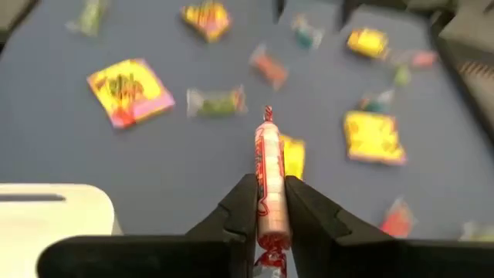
Question: Seen from my wrist camera, is the pink stick at column 268, row 181 above or below my line, and how far? Report lengths in millimetres.
Answer: 5 up

Question: What's the z-distance of the pink stick at column 268, row 181 from the camera? Report lengths in millimetres. Digits only.
Answer: 100

Question: Where does the pink stick at column 268, row 181 sit laterally compared with the fingertips? Report lengths in millimetres.
Answer: 3 to the left

